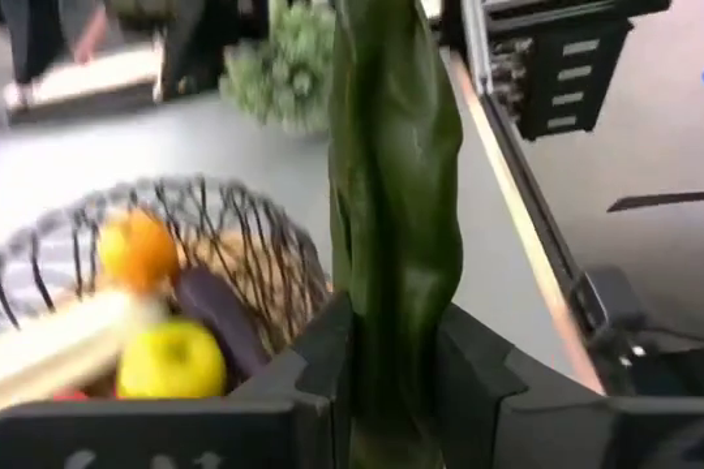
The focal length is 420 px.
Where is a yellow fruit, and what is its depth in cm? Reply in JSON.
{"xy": [172, 365], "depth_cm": 28.1}
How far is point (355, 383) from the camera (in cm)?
9.5
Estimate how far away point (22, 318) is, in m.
0.35
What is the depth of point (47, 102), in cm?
66.2
